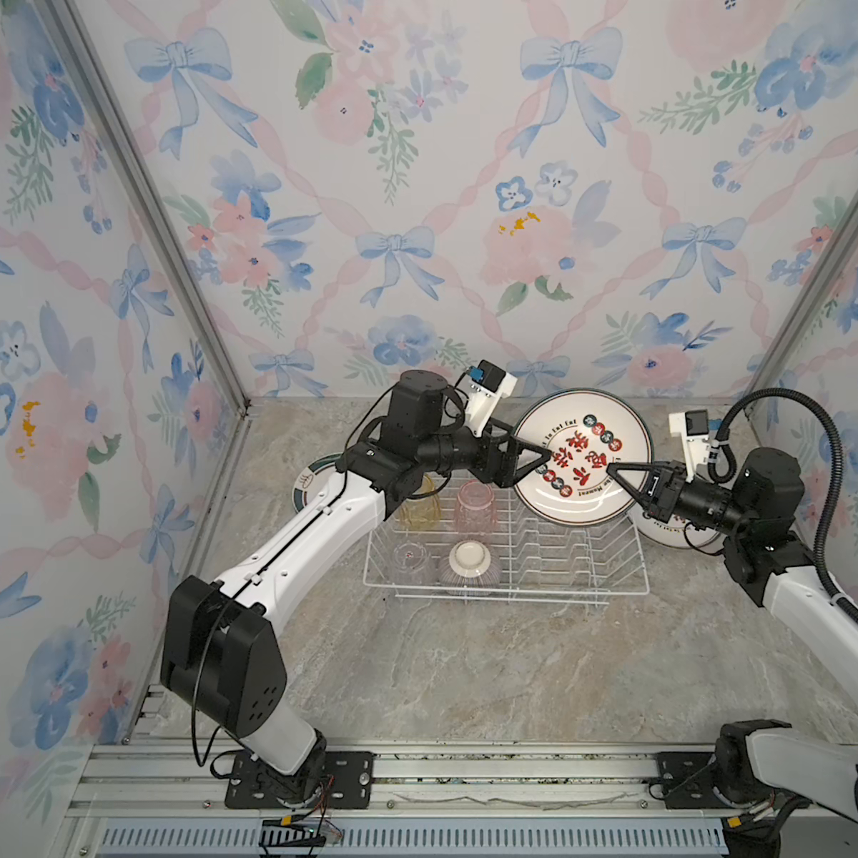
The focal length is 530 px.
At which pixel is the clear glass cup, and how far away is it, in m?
(409, 555), 0.861 m
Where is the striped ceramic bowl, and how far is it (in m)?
(470, 559), 0.893 m
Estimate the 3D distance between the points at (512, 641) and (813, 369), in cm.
80.2
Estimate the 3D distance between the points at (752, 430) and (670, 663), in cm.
63.4
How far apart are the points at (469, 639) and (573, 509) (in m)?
0.299
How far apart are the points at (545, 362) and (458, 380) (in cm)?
57.0
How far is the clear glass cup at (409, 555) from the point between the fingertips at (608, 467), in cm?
34.4
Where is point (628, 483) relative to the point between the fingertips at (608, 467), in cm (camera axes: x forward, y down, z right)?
-1.5, 2.1, 2.4
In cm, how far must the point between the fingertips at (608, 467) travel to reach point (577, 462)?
4.6
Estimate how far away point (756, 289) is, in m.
1.047
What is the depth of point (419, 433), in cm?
61.4
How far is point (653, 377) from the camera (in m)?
1.216
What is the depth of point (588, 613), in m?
0.916
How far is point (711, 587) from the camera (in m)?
0.947
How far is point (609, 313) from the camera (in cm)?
109.4
